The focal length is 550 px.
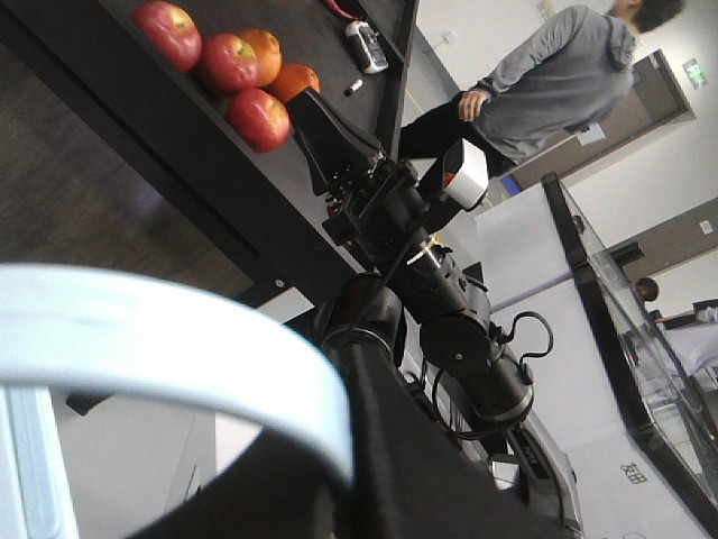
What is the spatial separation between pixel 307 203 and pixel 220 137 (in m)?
0.273

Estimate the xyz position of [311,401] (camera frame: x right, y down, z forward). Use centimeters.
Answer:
(-0.5, 2.5, 9.1)

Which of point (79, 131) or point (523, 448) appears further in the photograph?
point (79, 131)

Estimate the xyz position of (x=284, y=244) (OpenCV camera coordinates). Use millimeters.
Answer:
(-93, -7, 850)

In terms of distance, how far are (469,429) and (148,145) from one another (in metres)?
0.559

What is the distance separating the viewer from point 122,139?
2.584 ft

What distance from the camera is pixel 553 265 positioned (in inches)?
109.30

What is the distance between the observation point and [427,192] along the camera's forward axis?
17.37 inches

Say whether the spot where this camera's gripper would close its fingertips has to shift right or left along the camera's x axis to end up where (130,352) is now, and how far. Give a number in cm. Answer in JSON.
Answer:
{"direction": "left", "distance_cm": 2.3}

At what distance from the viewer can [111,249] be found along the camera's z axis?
94.0 centimetres

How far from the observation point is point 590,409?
83.00 inches

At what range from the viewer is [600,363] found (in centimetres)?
221.0

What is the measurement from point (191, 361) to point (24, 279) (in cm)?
2.0

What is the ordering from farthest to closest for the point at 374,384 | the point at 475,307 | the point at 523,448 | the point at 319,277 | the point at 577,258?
the point at 577,258 → the point at 319,277 → the point at 523,448 → the point at 475,307 → the point at 374,384

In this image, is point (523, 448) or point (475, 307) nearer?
point (475, 307)

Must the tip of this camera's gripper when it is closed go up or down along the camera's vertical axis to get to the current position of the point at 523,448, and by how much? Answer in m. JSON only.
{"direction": "down", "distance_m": 0.159}

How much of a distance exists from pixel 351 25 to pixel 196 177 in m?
1.068

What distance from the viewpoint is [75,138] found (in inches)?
32.43

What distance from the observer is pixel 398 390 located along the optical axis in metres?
0.094

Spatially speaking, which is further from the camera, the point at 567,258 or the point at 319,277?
the point at 567,258

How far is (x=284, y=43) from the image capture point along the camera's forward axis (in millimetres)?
1273

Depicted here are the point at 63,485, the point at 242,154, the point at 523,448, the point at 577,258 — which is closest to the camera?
the point at 63,485

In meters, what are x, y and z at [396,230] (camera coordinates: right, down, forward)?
(0.041, -0.014, 0.436)

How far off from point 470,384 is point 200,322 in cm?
42.9

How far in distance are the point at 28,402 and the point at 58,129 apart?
610 millimetres

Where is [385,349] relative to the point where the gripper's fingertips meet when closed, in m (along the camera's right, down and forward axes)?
(0.032, 0.050, 0.321)

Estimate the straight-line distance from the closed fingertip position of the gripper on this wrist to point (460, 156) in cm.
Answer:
34.2
